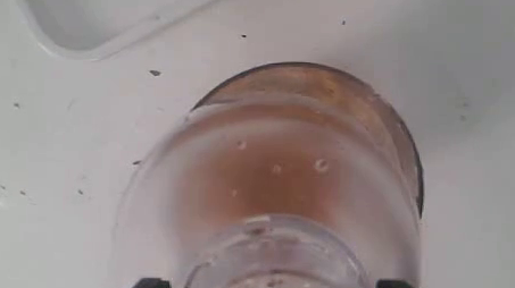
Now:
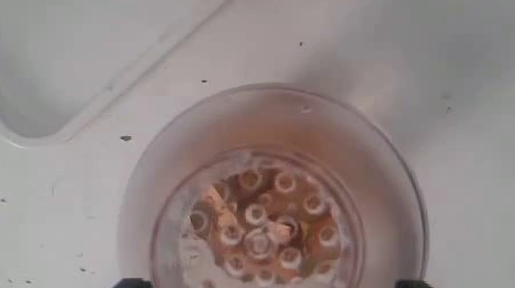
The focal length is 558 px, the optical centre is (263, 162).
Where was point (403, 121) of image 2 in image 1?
[421, 117]
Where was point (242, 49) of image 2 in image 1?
[289, 13]
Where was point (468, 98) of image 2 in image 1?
[485, 109]
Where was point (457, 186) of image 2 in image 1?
[455, 188]
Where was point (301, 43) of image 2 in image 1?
[345, 22]
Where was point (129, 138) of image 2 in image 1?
[158, 74]
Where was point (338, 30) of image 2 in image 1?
[382, 17]
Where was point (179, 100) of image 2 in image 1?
[216, 47]
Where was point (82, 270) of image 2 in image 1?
[80, 190]
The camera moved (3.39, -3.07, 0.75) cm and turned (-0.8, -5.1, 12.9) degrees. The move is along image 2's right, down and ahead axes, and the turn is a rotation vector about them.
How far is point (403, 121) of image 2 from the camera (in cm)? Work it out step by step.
Same point in image 1: (421, 117)
Lens distortion: small
Without the rotation = (421, 117) rotated by (0.8, 5.1, -12.9) degrees = (461, 67)
Parallax in x = 461 − 403 = 58 px
Pixels from centre = 461 − 263 = 198 px
Depth = (focal length × move right − pixels from centre × move ahead) ÷ parallax = (558 × 3.39 − 198 × 0.75) ÷ 58 = (1891.62 − 148.5) ÷ 58 = 1743.12 ÷ 58 = 30.1 cm
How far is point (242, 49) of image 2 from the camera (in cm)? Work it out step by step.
Same point in image 1: (289, 13)
Lens distortion: small
Without the rotation = (289, 13) rotated by (0.8, 5.1, -12.9) degrees = (304, -4)
Parallax in x = 304 − 242 = 62 px
Pixels from centre = 304 − 263 = 41 px
Depth = (focal length × move right − pixels from centre × move ahead) ÷ parallax = (558 × 3.39 − 41 × 0.75) ÷ 62 = (1891.62 − 30.75) ÷ 62 = 1860.87 ÷ 62 = 30.0 cm
